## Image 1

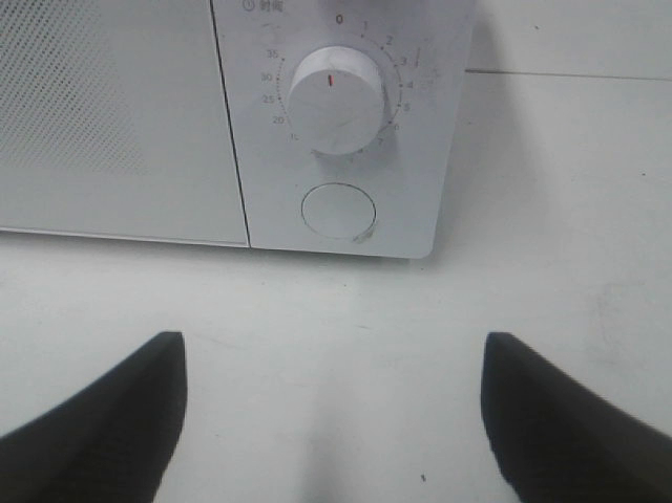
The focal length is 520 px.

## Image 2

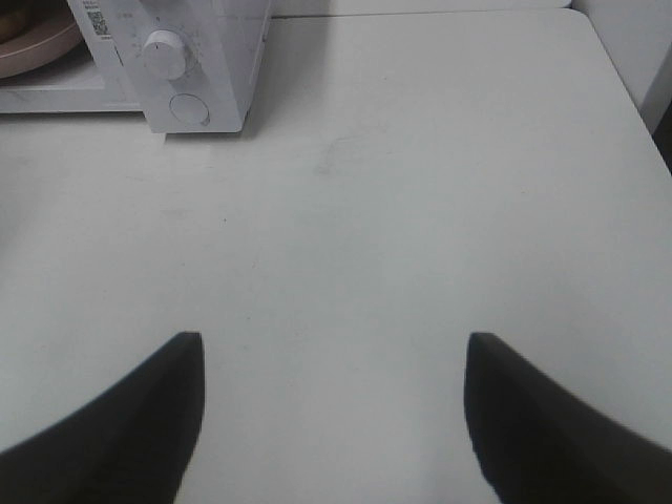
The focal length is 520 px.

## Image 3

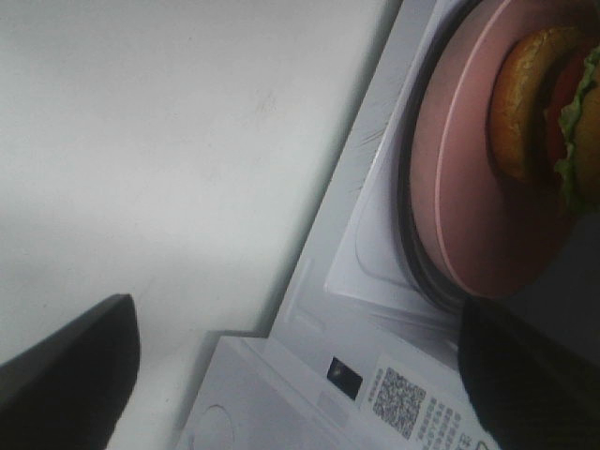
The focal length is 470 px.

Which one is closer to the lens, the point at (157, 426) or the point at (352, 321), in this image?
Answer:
Out of the point at (157, 426) and the point at (352, 321), closest to the camera is the point at (352, 321).
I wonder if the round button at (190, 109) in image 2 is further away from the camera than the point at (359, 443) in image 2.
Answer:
yes
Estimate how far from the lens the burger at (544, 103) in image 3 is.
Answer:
From where the picture was taken, the burger at (544, 103) in image 3 is about 11.9 inches away.
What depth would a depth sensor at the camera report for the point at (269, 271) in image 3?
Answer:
The distance between the camera and the point at (269, 271) in image 3 comes out to 11.8 inches.
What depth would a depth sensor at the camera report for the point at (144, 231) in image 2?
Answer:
The camera sees the point at (144, 231) in image 2 at a depth of 18.3 inches.
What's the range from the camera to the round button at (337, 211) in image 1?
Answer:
Measured from the camera, the round button at (337, 211) in image 1 is 9.8 inches away.
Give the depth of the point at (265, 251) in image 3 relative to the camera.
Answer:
The camera is separated from the point at (265, 251) in image 3 by 11.6 inches.
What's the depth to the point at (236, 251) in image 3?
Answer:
From the lens, the point at (236, 251) in image 3 is about 11.0 inches away.
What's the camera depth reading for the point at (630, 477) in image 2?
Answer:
As far as I can tell, the point at (630, 477) in image 2 is 2.6 inches from the camera.
